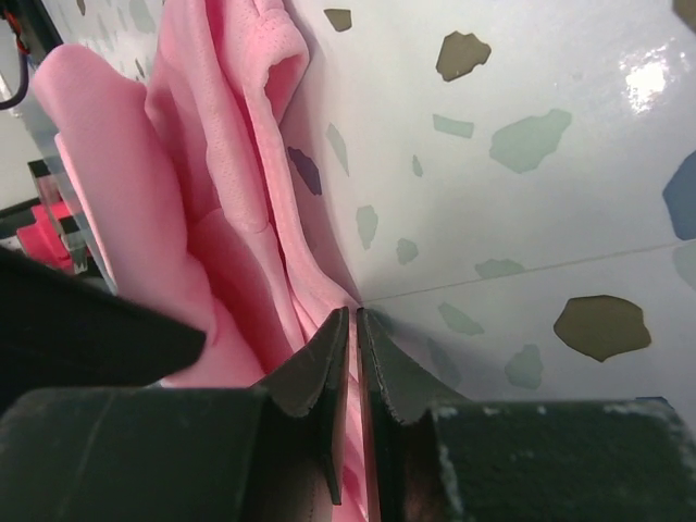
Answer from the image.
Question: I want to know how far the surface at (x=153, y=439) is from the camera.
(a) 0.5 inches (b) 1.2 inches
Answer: b

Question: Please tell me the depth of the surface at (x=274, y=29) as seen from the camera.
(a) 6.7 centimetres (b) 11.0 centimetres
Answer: b

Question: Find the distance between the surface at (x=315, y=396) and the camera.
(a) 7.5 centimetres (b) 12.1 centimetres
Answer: a

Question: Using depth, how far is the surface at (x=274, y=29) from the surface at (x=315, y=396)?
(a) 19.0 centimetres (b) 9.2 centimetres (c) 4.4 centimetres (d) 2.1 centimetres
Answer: b

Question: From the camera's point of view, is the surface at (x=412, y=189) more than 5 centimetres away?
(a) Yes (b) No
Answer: a

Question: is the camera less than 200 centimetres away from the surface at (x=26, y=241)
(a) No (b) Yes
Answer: b

